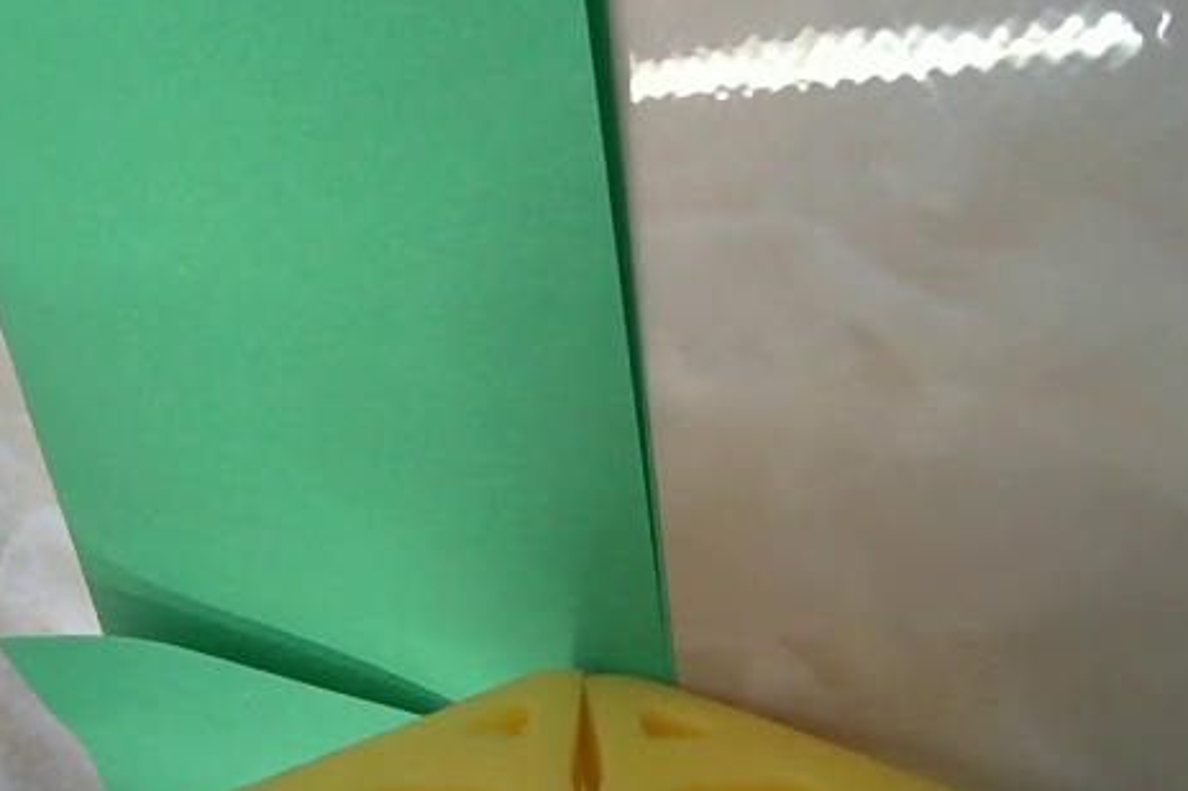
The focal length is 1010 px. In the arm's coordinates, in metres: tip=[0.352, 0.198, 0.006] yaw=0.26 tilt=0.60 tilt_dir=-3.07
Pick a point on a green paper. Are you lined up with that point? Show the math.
Green paper: at (282, 223)
Where the gripper would land if lowered vertically: (598, 714)
Gap right in the picture ≈ -0.034 m
Gap up in the picture ≈ 0.042 m
Picture right, in the arm's axes = (cos(yaw), sin(yaw)) = (cos(0.26), sin(0.26)) = (0.966, 0.257)
Picture up, in the arm's axes = (-sin(yaw), cos(yaw)) = (-0.257, 0.966)
Move = gap right × picture right + gap up × picture up = -0.034 × (0.966, 0.257) + 0.042 × (-0.257, 0.966) = (-0.044, 0.032) m
New position = tip + move = (0.352, 0.198) + (-0.044, 0.032) = (0.308, 0.230) m
Length of the move = √((-0.044)² + 0.032²) = 0.054 m
Lined up (within 0.02 m)? 0.054 ≥ 0.02, so no
